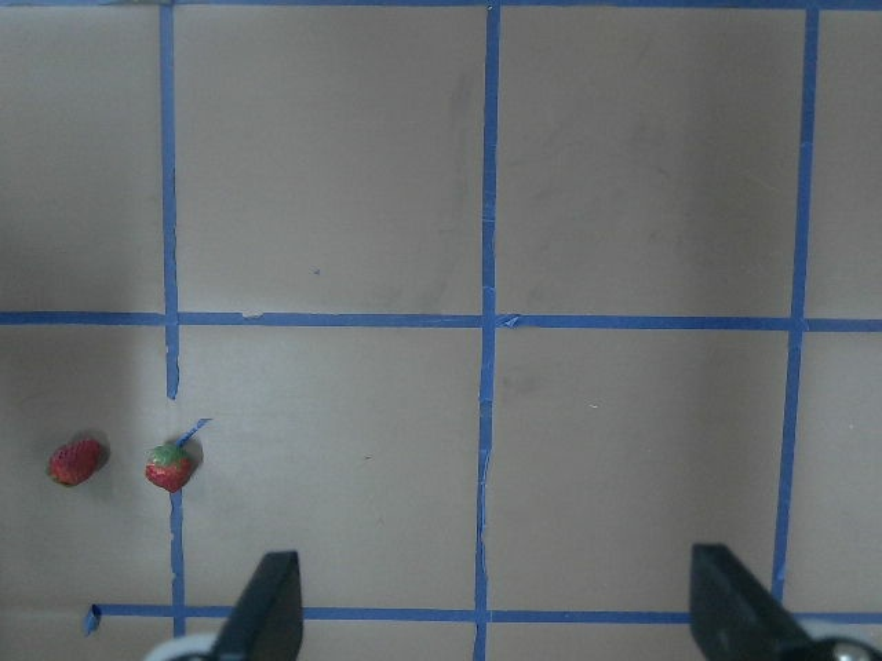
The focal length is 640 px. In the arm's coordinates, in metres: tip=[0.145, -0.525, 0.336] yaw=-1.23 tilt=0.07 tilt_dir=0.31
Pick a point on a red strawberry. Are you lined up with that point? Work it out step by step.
Red strawberry: at (75, 460)
Where the gripper would land: (462, 393)
Offset right in the picture ≈ -0.291 m
Offset up in the picture ≈ -0.041 m
Picture right, in the arm's axes = (cos(yaw), sin(yaw)) = (cos(-1.23), sin(-1.23)) = (0.334, -0.942)
Picture up, in the arm's axes = (-sin(yaw), cos(yaw)) = (0.942, 0.334)
Move = offset right · picture right + offset up · picture up = -0.291 · (0.334, -0.942) + (-0.041) · (0.942, 0.334) = (-0.136, 0.260) m
New position = tip + move = (0.145, -0.525) + (-0.136, 0.260) = (0.009, -0.265) m
Distance to move = √((-0.136)² + 0.260²) = 0.293 m
Lined up (within 0.02 m)? 0.293 ≥ 0.02, so no
